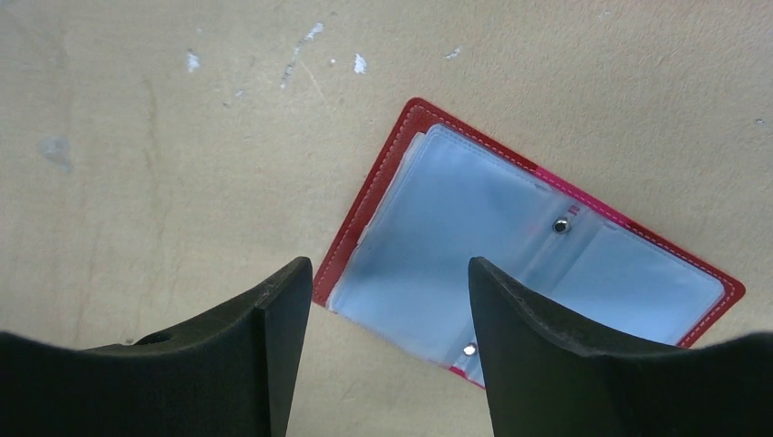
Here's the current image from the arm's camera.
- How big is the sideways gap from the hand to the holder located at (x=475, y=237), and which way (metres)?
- 0.037 metres to the right
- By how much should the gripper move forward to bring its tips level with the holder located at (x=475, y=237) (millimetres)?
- ~22 millimetres
